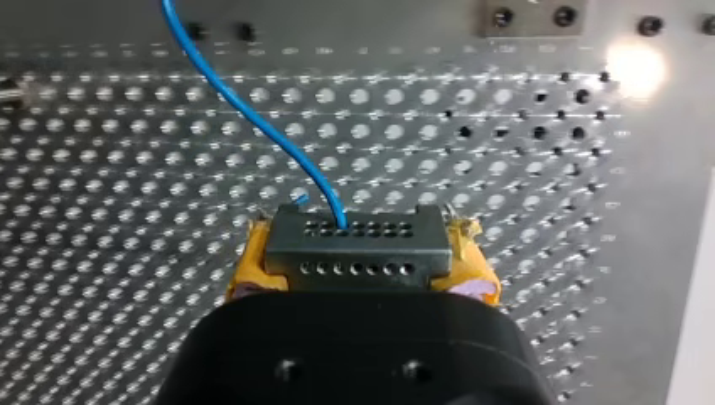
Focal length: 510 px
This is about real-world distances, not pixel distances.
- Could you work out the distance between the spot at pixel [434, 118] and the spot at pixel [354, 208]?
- My estimate is 7.4cm.
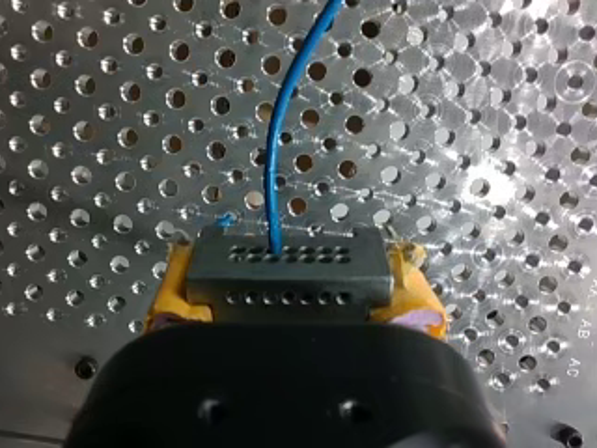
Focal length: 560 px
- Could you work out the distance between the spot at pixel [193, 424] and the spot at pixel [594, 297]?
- My estimate is 26.1cm.
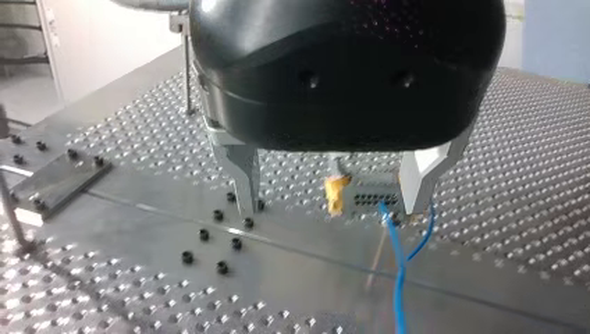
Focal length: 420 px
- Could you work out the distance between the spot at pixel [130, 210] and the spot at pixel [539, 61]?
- My estimate is 118.3cm.
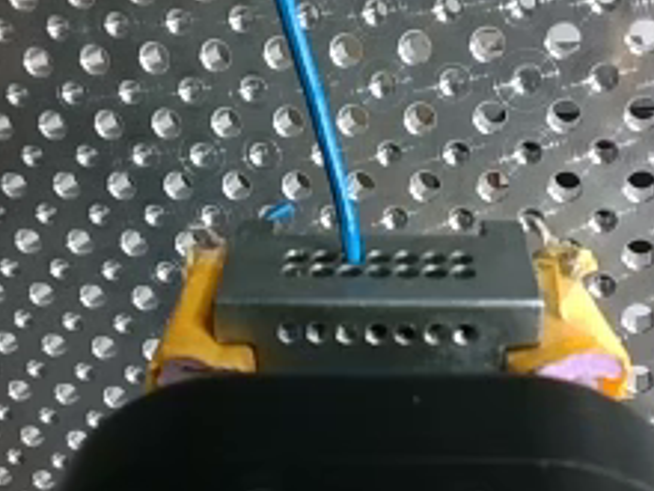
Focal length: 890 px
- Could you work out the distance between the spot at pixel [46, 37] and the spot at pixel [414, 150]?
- My estimate is 12.0cm.
